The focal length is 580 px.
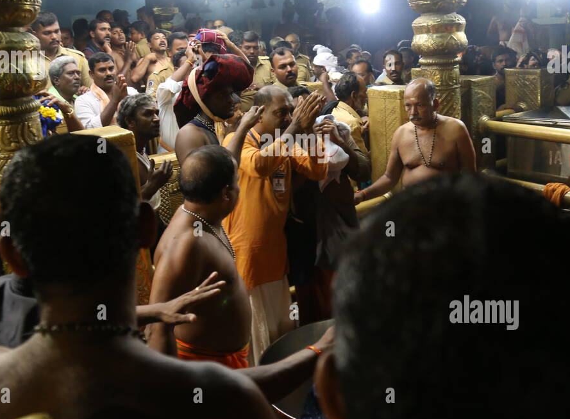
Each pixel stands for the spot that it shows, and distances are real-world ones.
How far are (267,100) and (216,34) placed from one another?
170cm

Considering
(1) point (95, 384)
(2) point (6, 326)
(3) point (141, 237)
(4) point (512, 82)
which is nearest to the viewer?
(1) point (95, 384)

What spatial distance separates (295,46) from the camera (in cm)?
939

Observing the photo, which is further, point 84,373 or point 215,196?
point 215,196

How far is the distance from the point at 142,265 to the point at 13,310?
1365 millimetres

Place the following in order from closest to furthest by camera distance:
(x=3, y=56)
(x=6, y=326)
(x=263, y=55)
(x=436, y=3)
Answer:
(x=6, y=326) < (x=3, y=56) < (x=436, y=3) < (x=263, y=55)

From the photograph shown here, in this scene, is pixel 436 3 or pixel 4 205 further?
pixel 436 3

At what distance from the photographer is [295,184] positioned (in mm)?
3664

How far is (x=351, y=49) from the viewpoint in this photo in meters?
8.62

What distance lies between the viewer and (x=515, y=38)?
11009mm

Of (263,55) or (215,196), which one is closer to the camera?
(215,196)

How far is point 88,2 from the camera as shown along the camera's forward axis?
11150 millimetres

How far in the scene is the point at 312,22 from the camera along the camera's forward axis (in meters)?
13.3

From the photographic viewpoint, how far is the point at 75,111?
489 cm

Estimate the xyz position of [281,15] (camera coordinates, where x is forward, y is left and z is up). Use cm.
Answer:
(1362, 9, 463)

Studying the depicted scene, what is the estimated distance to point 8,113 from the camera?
2.50m

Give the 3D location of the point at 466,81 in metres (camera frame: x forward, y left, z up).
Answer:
(6.10, -1.94, 1.37)

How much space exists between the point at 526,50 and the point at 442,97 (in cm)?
603

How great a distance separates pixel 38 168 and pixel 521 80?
6701mm

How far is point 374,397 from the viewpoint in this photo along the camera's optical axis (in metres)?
0.67

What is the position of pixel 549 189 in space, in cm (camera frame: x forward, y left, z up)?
(482, -222, 16)

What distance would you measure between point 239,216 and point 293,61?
9.98 ft

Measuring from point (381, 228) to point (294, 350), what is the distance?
181cm
